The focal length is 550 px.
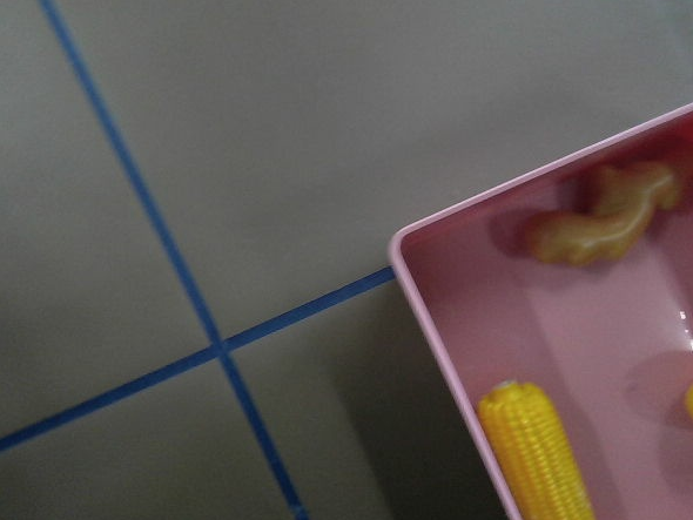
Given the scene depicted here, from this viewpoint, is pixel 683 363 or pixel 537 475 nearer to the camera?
pixel 537 475

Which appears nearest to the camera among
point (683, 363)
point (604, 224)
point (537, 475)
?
point (537, 475)

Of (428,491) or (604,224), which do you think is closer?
(604,224)

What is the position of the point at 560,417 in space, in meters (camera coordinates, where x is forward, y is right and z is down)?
(0.392, 0.153, 0.113)

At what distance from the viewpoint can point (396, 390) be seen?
0.40 meters

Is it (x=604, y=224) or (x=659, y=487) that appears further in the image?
(x=659, y=487)

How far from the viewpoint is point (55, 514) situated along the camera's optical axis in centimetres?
41.0

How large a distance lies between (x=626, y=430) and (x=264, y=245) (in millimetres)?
291

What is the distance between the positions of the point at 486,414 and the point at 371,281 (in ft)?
0.39

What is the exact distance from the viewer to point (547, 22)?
392 millimetres

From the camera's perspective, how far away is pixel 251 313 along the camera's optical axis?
403mm

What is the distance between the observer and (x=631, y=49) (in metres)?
0.39

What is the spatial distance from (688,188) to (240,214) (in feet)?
1.05

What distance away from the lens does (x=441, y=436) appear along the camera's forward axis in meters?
0.40

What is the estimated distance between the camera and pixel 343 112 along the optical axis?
39.9cm

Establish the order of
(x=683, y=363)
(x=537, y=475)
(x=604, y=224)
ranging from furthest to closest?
(x=683, y=363) > (x=604, y=224) > (x=537, y=475)

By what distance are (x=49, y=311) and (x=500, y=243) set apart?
1.113 feet

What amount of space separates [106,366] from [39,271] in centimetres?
8.8

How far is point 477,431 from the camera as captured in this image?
1.031 ft

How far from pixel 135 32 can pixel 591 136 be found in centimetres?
34.1

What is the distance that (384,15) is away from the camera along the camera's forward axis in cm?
39.7

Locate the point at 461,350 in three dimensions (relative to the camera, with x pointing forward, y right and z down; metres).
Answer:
(0.394, 0.082, 0.065)

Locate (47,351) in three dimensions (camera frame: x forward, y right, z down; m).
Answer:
(0.409, -0.226, 0.069)
